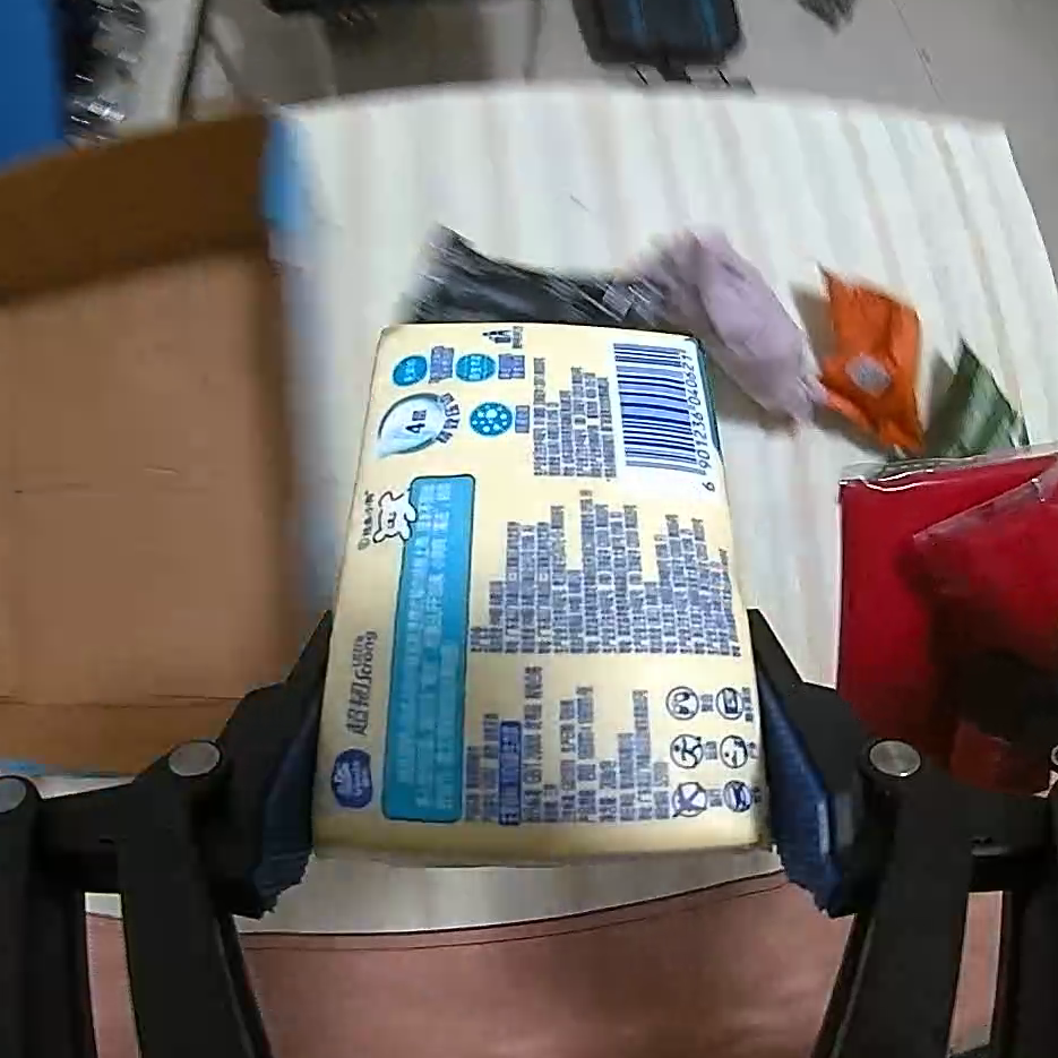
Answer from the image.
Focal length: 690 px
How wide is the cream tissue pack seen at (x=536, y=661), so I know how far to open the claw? Roughly 5.4 centimetres
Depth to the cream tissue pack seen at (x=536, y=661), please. Roughly 8.1 centimetres
